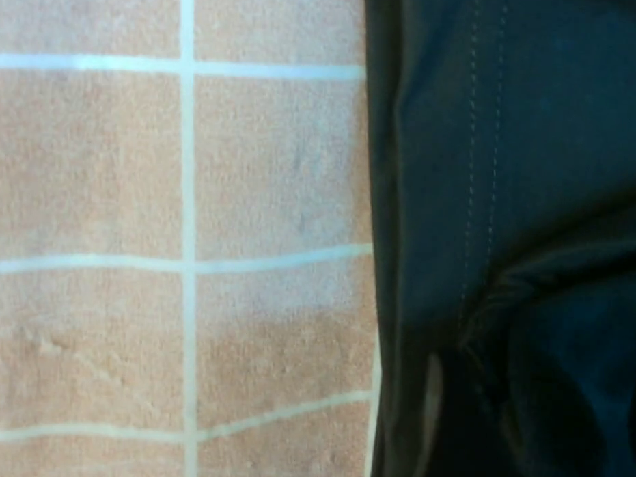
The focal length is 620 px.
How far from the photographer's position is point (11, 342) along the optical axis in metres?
0.133

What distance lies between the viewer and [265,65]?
0.129 metres

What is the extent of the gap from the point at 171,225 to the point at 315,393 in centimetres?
5.7

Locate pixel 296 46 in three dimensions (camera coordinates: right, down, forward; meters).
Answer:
(-0.004, -0.040, 0.129)

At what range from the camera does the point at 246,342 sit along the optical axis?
147mm

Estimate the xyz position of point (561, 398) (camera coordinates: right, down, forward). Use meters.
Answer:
(0.055, 0.036, 0.138)

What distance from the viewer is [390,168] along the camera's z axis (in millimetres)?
135

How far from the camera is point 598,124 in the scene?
0.444 ft

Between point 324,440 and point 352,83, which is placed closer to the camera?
point 352,83

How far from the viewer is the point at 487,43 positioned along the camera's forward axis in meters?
0.129

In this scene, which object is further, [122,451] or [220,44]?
[122,451]

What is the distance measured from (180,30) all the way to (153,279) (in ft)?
0.174

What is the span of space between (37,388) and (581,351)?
122 millimetres

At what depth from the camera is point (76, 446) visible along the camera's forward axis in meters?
0.145

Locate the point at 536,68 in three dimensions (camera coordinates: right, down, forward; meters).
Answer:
(0.046, -0.036, 0.131)

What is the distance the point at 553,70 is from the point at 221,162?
0.073 metres

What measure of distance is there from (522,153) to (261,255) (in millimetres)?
62

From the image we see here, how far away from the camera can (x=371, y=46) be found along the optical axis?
0.129m

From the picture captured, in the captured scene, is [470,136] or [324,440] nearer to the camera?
[470,136]

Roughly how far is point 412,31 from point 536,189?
44mm

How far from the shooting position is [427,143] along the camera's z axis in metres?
0.132
